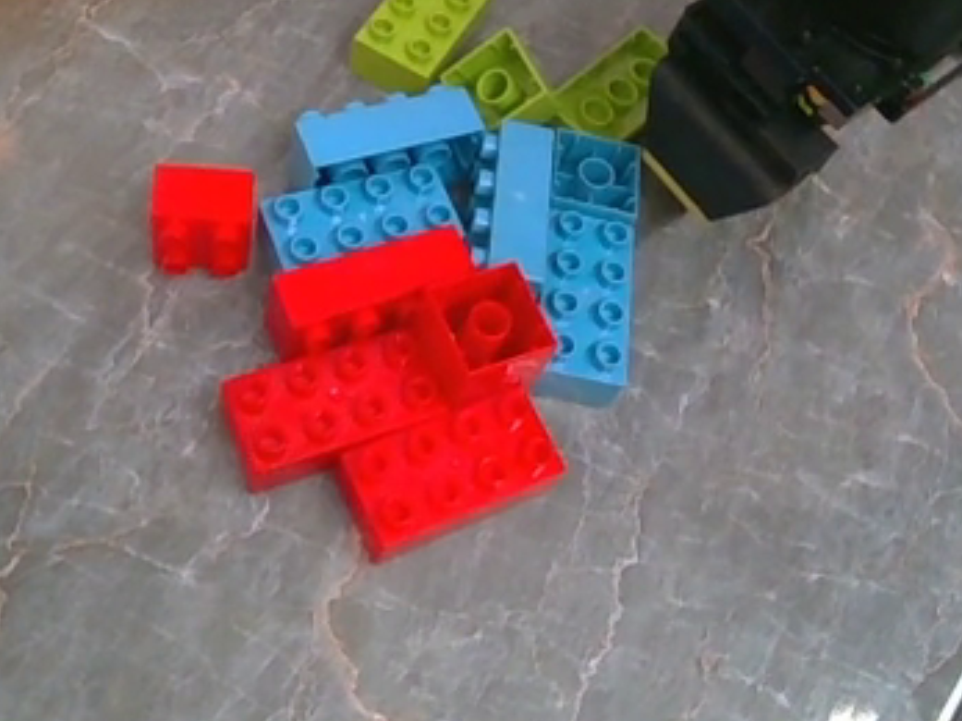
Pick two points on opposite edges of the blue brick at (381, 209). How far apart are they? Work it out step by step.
Real size ≈ 6.3 cm
Endpoints: (267, 237), (445, 194)
Size in the image = √((445 - 267)² + (237 - 194)²) = 183 px
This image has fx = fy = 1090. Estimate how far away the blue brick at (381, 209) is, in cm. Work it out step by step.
Depth = focal length · real size / size in the image = 1090 · 6.3 / 183 = 37.5 cm
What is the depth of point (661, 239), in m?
0.412
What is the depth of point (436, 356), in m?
0.334
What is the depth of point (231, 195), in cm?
34.6
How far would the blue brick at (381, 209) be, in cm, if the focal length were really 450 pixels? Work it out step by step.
Depth = focal length · real size / size in the image = 450 · 6.3 / 183 = 15.5 cm
